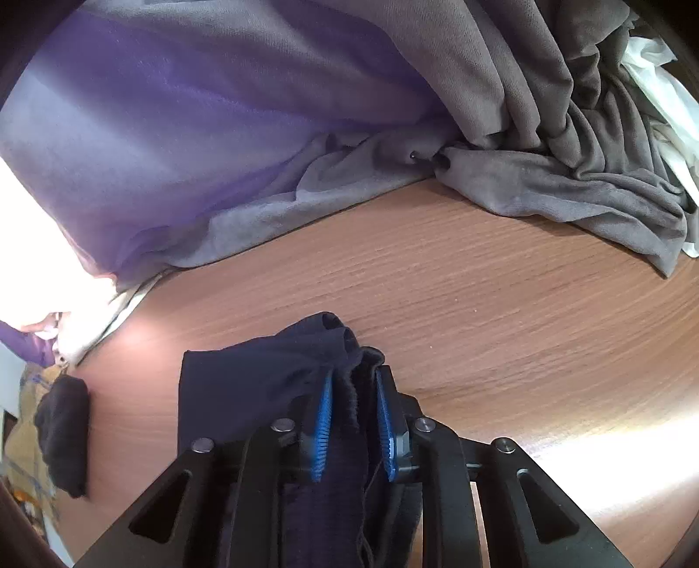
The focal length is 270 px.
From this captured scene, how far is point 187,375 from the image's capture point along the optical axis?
6.64 inches

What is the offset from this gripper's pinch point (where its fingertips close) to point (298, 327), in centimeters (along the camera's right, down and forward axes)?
(-3.4, -1.6, 4.2)

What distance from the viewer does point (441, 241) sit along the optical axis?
0.192 m

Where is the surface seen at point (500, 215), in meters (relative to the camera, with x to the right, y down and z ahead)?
(0.119, -0.064, 0.184)

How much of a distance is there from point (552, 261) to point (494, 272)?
47mm

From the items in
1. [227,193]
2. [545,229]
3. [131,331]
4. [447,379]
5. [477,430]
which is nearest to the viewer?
[477,430]

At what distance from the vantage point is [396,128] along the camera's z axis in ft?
0.685

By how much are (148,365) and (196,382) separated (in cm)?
15.1

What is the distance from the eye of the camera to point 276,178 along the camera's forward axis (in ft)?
0.861

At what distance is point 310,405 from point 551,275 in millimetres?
168

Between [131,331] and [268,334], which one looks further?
[131,331]

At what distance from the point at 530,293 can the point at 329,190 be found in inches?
7.50

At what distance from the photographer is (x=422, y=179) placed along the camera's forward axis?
0.781 feet

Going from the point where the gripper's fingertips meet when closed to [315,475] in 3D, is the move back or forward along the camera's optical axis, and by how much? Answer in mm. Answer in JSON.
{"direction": "back", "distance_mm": 68}

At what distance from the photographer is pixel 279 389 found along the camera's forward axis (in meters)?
0.143

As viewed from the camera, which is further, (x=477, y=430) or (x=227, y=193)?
(x=227, y=193)

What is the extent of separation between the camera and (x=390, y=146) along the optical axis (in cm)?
21.8

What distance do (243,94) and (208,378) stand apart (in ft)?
0.757

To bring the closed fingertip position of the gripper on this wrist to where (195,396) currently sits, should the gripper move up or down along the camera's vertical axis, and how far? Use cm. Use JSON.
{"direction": "down", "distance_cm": 3.2}

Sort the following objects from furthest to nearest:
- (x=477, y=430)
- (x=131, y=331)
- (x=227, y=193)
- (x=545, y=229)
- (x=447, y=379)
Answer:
1. (x=131, y=331)
2. (x=227, y=193)
3. (x=545, y=229)
4. (x=447, y=379)
5. (x=477, y=430)

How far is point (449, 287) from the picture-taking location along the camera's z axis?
0.171 metres

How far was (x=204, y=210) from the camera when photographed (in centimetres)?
26.4

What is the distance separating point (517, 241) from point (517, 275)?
3.0 cm

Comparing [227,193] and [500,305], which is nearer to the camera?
[500,305]

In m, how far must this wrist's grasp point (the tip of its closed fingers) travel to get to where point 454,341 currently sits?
0.066

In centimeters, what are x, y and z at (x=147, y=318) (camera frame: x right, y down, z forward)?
(-27.6, 3.0, 29.7)

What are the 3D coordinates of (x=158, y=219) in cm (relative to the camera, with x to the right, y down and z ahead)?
(-21.5, -8.6, 24.2)
